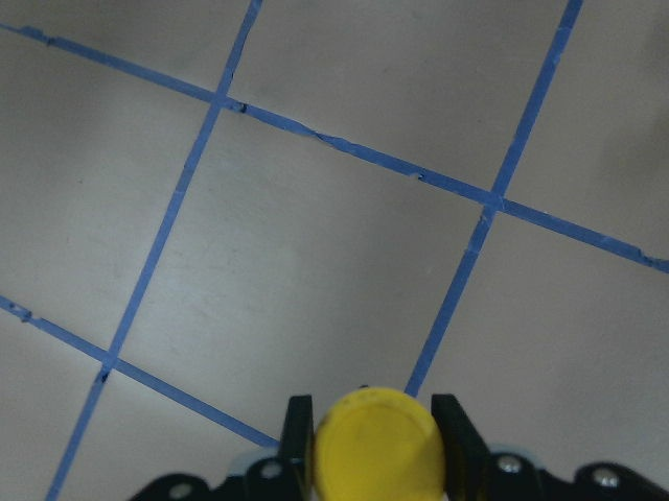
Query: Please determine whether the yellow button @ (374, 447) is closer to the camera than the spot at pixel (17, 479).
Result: yes
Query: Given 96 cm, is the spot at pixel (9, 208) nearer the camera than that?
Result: yes
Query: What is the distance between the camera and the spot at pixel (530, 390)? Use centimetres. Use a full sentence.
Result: The z-distance from the camera to the spot at pixel (530, 390) is 35.0 cm.
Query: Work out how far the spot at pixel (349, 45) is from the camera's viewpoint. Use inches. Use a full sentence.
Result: In camera coordinates, the spot at pixel (349, 45) has a depth of 15.3 in.
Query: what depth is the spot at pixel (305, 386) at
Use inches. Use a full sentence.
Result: The spot at pixel (305, 386) is at a depth of 15.1 in.
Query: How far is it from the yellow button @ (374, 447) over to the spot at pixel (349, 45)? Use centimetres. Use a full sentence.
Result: The distance from the yellow button @ (374, 447) to the spot at pixel (349, 45) is 33.3 cm.
